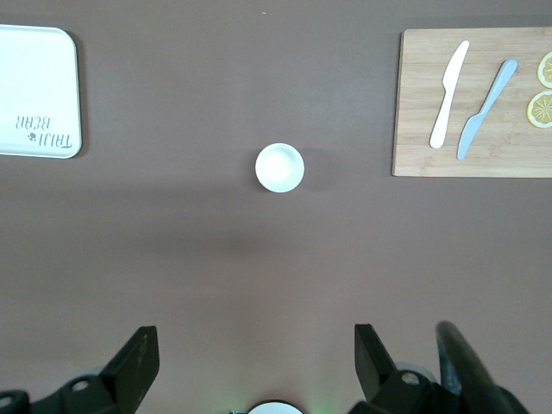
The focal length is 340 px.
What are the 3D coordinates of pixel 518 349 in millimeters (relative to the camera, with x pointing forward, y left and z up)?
(654, -477, -280)

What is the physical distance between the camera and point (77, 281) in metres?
0.665

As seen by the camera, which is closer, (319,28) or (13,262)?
(319,28)

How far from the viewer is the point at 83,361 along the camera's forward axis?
703 millimetres

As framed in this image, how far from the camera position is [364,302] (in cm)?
64.8

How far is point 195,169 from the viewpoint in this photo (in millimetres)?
611

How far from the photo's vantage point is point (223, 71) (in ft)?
1.886

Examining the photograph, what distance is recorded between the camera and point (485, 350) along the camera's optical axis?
0.658 metres

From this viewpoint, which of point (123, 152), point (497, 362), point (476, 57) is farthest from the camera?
point (497, 362)

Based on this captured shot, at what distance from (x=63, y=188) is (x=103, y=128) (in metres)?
0.142

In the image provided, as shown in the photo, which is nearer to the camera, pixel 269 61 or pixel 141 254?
pixel 269 61

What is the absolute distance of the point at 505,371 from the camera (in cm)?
66.5

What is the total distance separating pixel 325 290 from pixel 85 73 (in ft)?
1.935

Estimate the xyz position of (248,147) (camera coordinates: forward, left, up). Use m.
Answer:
(0.599, 0.052, 0.109)

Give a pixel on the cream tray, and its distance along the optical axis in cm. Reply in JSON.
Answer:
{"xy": [35, 78], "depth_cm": 58.7}

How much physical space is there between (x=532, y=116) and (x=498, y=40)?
137 mm

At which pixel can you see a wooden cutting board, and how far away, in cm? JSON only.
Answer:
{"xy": [414, 128], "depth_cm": 56.6}

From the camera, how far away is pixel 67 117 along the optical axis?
1.963 ft

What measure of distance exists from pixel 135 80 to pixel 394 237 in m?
0.546
